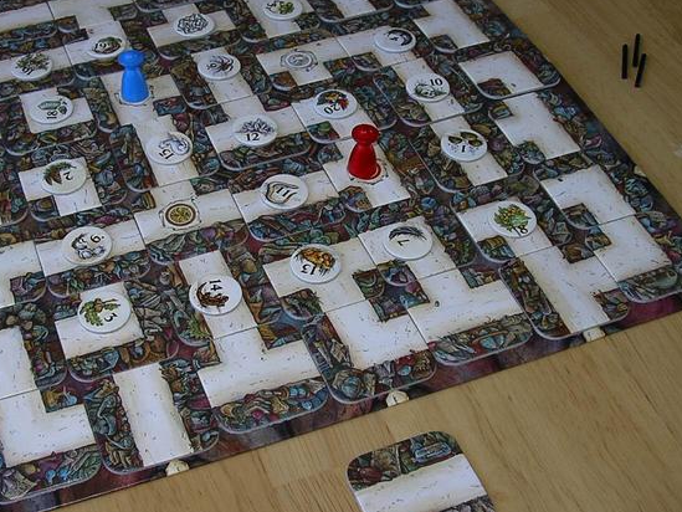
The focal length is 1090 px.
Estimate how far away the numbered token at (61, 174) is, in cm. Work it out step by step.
Endpoints: (41, 176), (87, 176)
Real span ≈ 2.4 cm
Apparent span = 87 - 41 = 46 px
Distance from the camera = focal length × real span / apparent span = 1090 × 2.4 / 46 = 56.9 cm
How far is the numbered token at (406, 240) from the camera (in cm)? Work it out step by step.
Endpoints: (385, 243), (434, 243)
Real span ≈ 2.3 cm
Apparent span = 434 - 385 = 49 px
Distance from the camera = focal length × real span / apparent span = 1090 × 2.3 / 49 = 51.2 cm
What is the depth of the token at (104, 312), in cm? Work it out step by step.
Endpoints: (77, 313), (132, 313)
Real span ≈ 2.5 cm
Apparent span = 132 - 77 = 55 px
Distance from the camera = focal length × real span / apparent span = 1090 × 2.5 / 55 = 49.5 cm
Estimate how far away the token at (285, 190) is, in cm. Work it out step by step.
Endpoints: (261, 192), (308, 192)
Real span ≈ 2.4 cm
Apparent span = 308 - 261 = 47 px
Distance from the camera = focal length × real span / apparent span = 1090 × 2.4 / 47 = 55.7 cm
